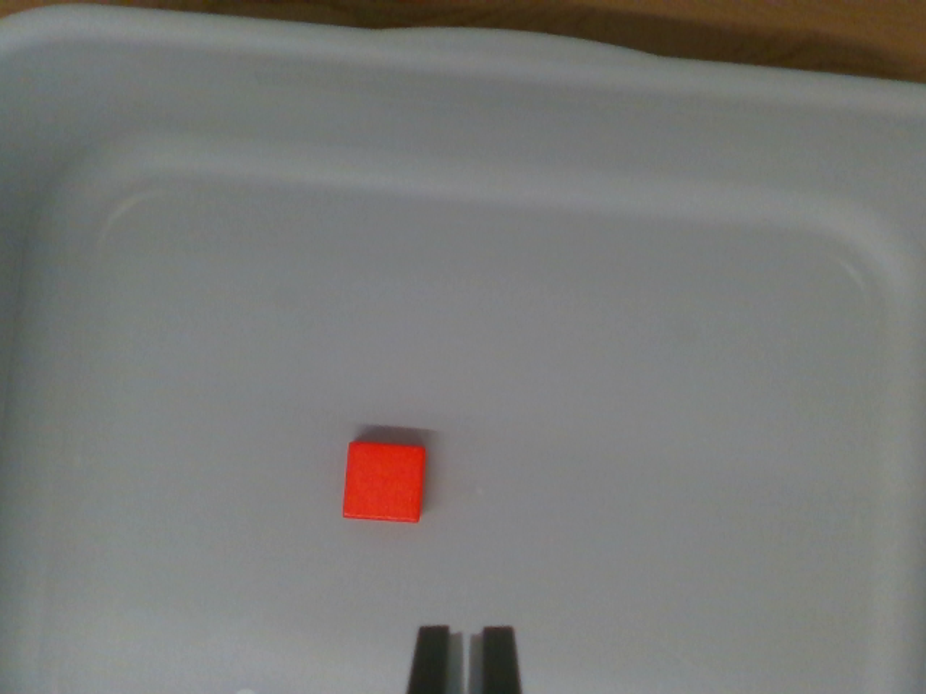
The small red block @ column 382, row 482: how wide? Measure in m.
Roughly 0.05 metres.
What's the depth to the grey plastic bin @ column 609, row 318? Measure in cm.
Roughly 54 centimetres.
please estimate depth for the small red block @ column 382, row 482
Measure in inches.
Roughly 20 inches.
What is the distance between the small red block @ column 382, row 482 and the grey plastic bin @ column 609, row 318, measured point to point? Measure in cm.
Roughly 17 centimetres.
